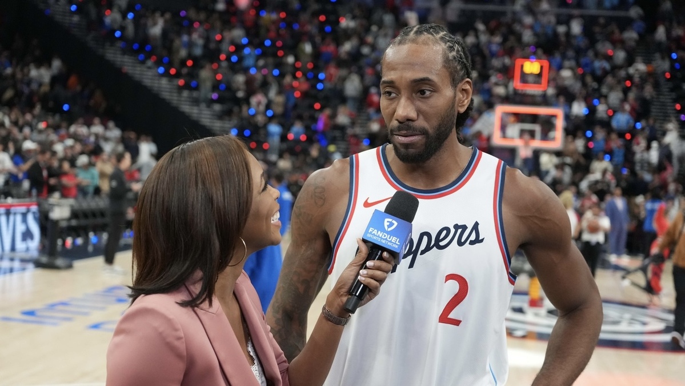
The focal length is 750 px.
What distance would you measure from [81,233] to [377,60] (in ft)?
32.4

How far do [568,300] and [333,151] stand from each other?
1547 cm

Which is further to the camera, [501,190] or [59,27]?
[59,27]

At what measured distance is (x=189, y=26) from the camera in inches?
839

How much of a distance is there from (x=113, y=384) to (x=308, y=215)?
0.94m

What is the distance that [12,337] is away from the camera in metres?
6.77

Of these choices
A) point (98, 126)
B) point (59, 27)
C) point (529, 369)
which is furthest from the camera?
point (59, 27)

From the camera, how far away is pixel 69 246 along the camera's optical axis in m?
12.7

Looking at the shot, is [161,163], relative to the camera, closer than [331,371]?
Yes

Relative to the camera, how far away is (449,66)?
2203 mm

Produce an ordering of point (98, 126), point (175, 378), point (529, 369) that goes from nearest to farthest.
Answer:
1. point (175, 378)
2. point (529, 369)
3. point (98, 126)

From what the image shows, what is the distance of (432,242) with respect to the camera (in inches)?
83.7

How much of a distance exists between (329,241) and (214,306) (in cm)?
68

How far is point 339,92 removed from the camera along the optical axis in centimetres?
1956

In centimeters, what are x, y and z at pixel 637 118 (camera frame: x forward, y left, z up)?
(1869, -736, 185)

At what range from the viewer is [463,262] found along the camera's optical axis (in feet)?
6.91

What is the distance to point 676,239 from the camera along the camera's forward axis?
7.98 metres

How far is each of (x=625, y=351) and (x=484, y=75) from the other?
12739 millimetres

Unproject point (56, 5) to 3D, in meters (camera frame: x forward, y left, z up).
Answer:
(21.50, 8.18, 5.37)

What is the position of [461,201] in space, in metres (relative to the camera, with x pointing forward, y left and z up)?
(2.18, -0.34, -0.02)

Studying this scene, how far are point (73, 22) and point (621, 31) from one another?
15.9 metres

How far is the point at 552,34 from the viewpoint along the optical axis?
20.9 metres

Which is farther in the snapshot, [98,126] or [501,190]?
[98,126]
